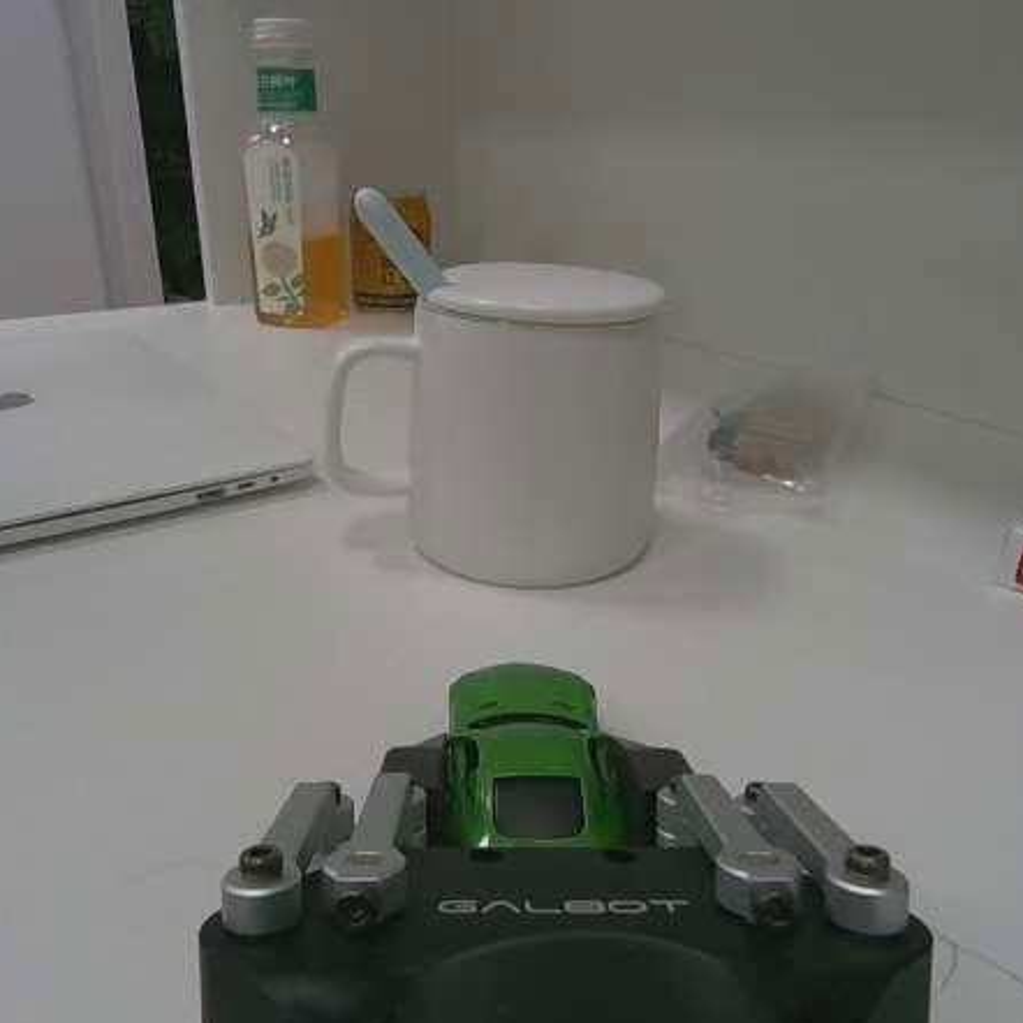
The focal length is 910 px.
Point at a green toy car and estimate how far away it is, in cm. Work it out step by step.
Position in the image: (526, 764)
Endpoints: (446, 754), (629, 758)
Size in pixels = √((629 − 446)² + (758 − 754)²) = 183 px
True size ≈ 4.0 cm
Distance = focal length × true size / size in pixels = 910 × 4.0 / 183 = 19.9 cm
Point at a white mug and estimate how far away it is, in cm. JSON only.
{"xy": [531, 420], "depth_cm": 28.9}
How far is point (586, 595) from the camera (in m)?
0.311
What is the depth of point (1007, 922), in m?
0.186
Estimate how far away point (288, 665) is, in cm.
26.8
